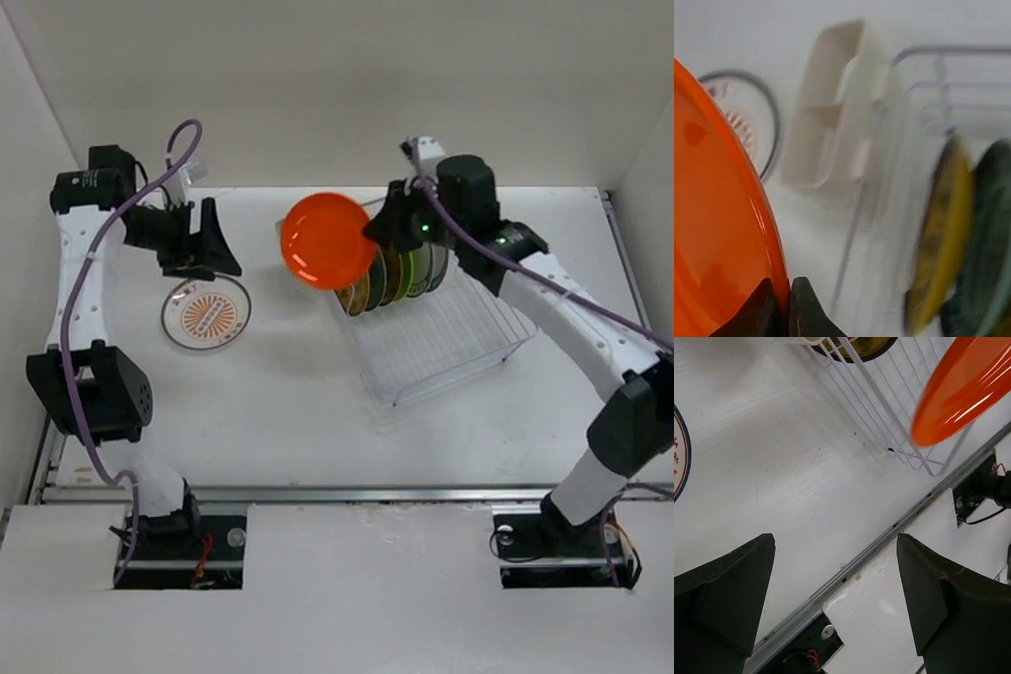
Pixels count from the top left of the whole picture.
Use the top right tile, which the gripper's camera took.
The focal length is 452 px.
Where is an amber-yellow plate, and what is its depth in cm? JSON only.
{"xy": [937, 237], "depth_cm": 28.9}
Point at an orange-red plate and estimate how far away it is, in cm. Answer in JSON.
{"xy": [682, 215], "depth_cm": 19.7}
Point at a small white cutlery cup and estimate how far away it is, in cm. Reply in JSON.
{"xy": [836, 106], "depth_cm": 31.9}
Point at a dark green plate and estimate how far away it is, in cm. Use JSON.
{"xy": [987, 248], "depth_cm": 25.9}
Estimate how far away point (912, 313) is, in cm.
30.7
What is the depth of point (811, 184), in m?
0.306
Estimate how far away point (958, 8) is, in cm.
45.2
